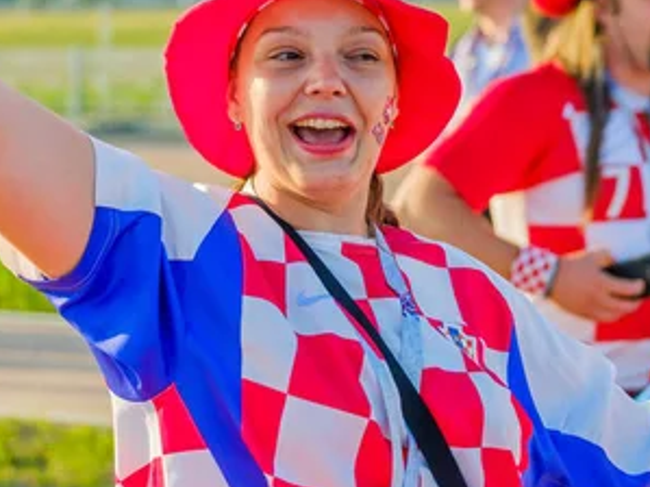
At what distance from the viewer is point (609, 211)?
4.54m

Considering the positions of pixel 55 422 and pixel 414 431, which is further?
pixel 55 422

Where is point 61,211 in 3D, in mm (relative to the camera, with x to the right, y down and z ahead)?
(-318, -38, 2165)

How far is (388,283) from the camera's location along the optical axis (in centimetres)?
249

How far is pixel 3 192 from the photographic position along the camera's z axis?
6.89ft

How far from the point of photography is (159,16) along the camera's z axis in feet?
242

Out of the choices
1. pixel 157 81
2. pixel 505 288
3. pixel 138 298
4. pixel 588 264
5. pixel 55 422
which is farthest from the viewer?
pixel 157 81

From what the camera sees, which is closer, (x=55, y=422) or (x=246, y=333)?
(x=246, y=333)

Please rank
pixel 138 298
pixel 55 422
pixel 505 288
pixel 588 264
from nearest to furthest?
pixel 138 298
pixel 505 288
pixel 588 264
pixel 55 422

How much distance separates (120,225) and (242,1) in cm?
41

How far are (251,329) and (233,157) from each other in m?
0.46

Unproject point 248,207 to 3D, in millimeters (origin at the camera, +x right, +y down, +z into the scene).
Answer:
(-104, -49, 2458)

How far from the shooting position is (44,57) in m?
38.5

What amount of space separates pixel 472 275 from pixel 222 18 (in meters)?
0.52

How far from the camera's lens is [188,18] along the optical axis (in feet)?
8.18

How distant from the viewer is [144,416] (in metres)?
2.36

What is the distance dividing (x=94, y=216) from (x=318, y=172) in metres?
0.37

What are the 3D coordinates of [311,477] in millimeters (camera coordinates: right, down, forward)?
(-17, 299, 2310)

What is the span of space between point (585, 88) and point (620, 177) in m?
0.25

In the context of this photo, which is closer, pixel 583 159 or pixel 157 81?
pixel 583 159

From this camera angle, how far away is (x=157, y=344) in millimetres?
2275

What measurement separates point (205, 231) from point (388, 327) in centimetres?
28

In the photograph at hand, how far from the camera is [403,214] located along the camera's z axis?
180 inches
